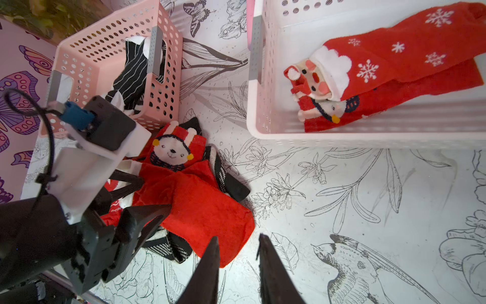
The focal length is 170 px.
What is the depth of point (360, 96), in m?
0.21
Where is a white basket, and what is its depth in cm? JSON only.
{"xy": [291, 42], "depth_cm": 27.3}
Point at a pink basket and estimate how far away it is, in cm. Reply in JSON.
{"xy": [90, 54], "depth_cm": 41.1}
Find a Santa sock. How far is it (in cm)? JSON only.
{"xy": [404, 53], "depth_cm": 19.3}
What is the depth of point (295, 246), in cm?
22.4
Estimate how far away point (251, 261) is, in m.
0.24
